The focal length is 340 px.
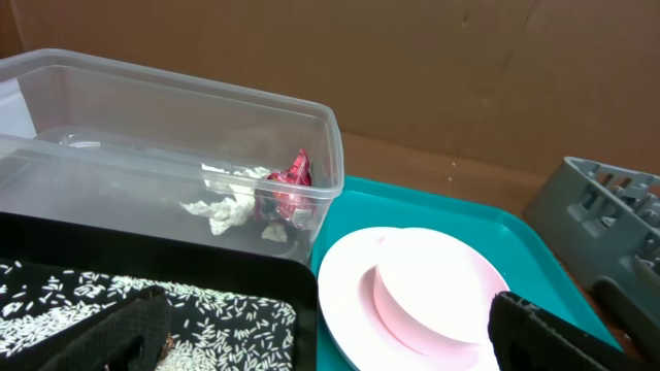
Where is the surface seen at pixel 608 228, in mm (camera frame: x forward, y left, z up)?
(379, -318, -47)

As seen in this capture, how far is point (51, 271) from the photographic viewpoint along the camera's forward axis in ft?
0.831

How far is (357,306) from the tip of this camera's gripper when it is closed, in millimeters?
198

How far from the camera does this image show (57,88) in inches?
13.54

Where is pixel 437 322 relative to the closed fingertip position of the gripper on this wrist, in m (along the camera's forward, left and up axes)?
(0.154, -0.080, -0.067)

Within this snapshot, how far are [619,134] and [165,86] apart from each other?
2.588 ft

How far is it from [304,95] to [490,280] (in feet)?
1.390

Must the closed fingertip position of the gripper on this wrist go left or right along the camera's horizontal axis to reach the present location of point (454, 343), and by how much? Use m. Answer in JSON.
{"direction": "right", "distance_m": 0.092}

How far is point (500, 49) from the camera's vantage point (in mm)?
553

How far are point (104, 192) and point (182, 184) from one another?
0.068 m

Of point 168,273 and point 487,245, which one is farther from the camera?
point 487,245

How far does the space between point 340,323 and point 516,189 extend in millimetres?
486

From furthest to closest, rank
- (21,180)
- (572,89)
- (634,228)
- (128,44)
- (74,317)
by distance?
(572,89)
(128,44)
(634,228)
(21,180)
(74,317)

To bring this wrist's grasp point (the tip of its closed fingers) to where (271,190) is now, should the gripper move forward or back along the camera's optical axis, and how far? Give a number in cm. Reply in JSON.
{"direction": "forward", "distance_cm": 14.9}

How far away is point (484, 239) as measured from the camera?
437 mm

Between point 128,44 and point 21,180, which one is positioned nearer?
point 21,180

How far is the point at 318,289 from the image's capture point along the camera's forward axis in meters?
0.262

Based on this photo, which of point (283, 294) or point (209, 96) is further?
point (209, 96)

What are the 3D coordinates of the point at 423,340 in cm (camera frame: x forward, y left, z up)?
(26.2, -7.2, -12.1)

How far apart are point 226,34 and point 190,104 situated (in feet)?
0.707

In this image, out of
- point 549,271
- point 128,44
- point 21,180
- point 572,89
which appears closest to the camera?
point 21,180

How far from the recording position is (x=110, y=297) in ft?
0.814

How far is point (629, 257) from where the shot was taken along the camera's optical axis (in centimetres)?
35.7

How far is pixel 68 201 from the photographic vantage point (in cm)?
27.0

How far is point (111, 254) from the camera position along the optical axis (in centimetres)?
25.8

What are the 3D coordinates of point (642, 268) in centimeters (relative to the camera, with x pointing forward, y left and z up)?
(34.4, -32.3, -8.5)

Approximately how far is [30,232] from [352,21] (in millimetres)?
480
